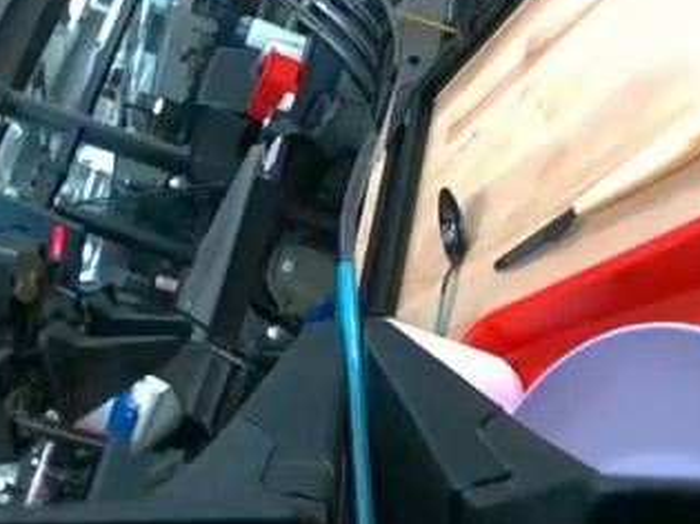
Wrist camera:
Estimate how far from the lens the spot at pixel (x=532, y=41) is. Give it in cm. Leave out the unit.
62
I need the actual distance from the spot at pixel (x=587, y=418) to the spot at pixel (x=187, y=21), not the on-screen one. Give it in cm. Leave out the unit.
408
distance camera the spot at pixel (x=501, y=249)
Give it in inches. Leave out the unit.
22
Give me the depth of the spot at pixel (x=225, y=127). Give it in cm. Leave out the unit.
384
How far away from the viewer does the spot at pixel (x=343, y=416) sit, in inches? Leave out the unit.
3
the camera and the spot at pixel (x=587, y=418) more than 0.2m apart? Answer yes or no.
Yes.
